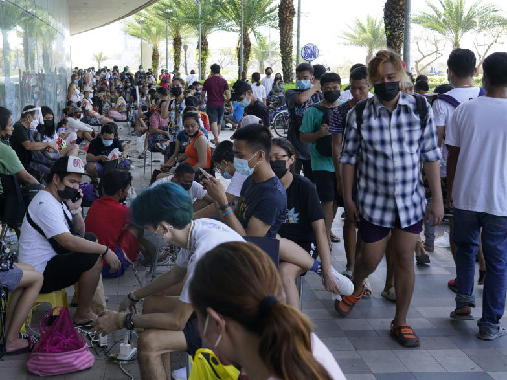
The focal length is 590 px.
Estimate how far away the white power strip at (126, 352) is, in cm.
378.1
